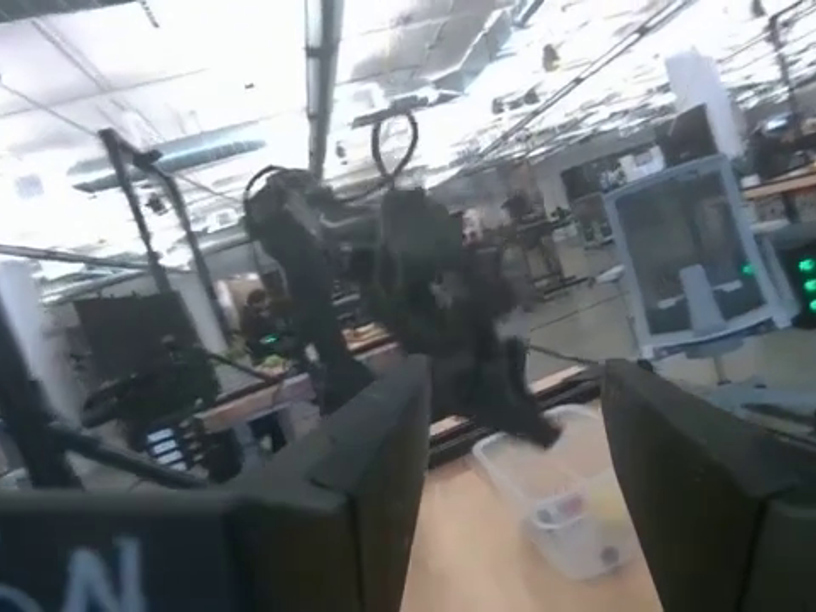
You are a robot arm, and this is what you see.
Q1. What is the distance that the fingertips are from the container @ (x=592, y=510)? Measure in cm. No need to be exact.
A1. Distance from the claw tips to the container @ (x=592, y=510) is estimated at 36 centimetres.

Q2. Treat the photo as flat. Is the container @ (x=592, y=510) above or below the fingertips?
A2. The container @ (x=592, y=510) appears below the fingertips in the photo.

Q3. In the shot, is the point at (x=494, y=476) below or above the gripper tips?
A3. The point at (x=494, y=476) appears below the gripper tips in the shot.

